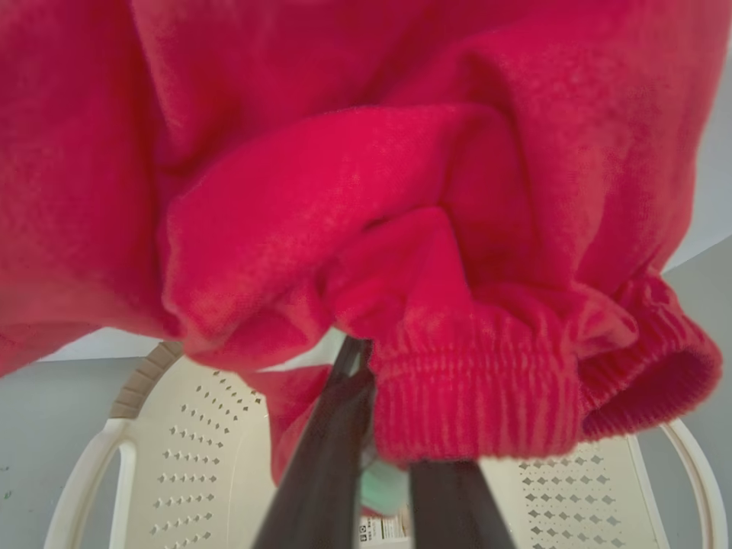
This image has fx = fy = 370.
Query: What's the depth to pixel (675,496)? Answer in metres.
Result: 0.350 metres
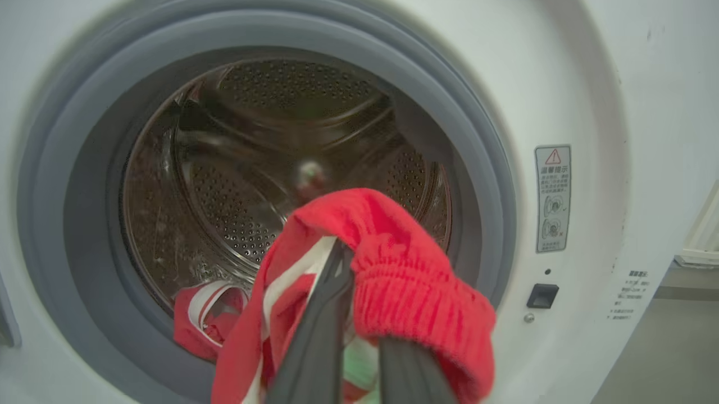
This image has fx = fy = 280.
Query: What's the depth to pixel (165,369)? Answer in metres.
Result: 0.231 metres
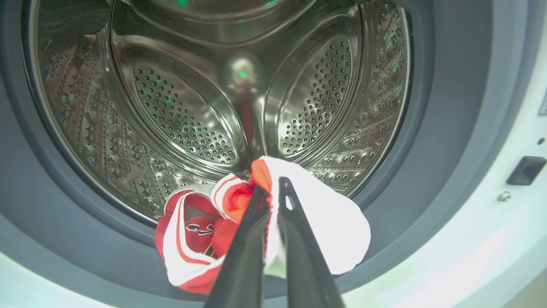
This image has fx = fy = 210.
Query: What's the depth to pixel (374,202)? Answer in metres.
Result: 0.173 metres
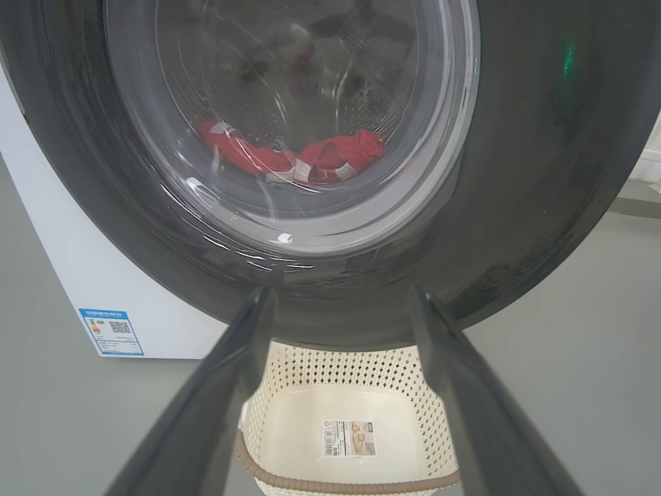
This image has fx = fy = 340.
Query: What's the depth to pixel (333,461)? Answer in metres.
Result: 0.491 metres
